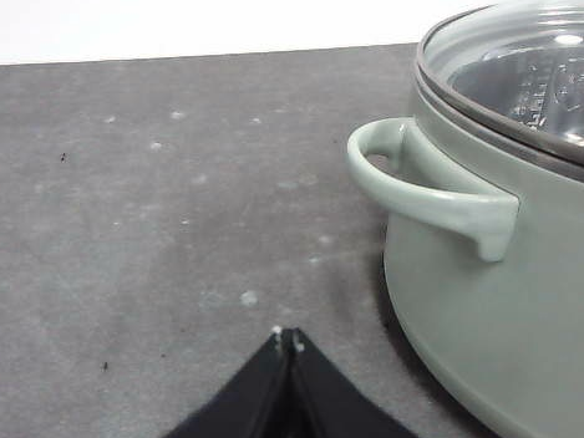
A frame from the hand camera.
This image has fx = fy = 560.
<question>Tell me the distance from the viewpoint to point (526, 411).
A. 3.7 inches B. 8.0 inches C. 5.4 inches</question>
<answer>B</answer>
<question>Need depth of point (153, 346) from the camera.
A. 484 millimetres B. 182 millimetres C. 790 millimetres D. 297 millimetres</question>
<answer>D</answer>
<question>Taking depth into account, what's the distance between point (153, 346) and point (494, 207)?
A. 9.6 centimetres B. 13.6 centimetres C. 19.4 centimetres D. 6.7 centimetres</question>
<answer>C</answer>
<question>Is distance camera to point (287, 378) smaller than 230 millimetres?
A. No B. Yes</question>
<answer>B</answer>
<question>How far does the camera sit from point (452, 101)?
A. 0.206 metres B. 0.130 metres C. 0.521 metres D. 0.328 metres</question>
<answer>A</answer>
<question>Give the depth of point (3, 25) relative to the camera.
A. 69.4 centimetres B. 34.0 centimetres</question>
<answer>A</answer>
